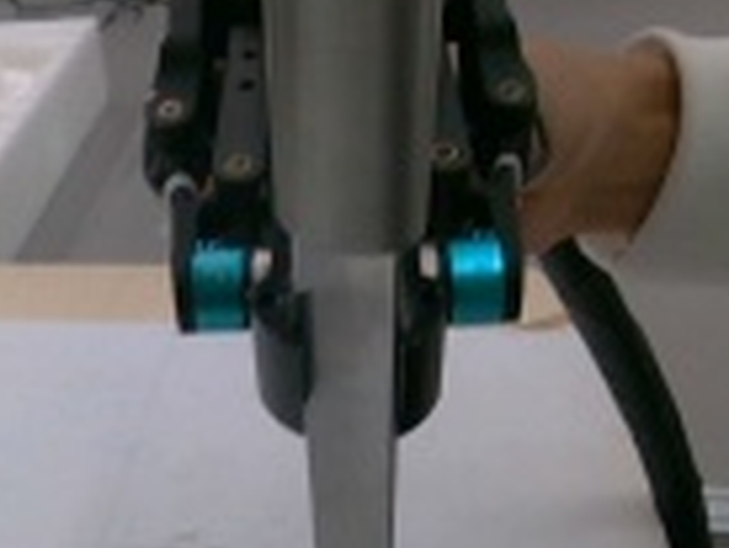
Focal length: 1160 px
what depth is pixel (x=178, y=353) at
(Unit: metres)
Pixel (x=178, y=353) sits about 0.650 metres away.

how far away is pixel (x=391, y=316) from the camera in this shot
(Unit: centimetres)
That's 18.3 centimetres.

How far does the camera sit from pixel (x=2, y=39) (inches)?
Roughly 97.9 inches from the viewpoint.

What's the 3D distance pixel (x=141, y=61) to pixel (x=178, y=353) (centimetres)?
About 233.3 centimetres apart.

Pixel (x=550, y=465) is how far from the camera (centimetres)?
Roughly 56.7 centimetres from the viewpoint.

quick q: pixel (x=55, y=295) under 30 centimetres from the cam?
No

